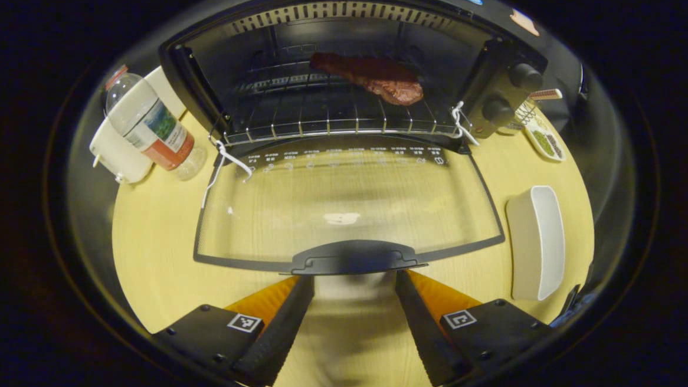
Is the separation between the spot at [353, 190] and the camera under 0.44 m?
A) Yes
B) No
A) Yes
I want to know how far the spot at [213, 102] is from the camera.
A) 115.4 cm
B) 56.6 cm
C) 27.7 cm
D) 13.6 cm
D) 13.6 cm
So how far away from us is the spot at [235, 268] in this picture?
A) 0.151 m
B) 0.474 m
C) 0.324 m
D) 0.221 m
A) 0.151 m
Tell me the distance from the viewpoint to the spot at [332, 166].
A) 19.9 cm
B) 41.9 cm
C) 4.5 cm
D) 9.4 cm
A) 19.9 cm
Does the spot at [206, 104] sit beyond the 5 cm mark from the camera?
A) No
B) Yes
B) Yes
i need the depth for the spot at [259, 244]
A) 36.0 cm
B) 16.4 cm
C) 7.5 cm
B) 16.4 cm
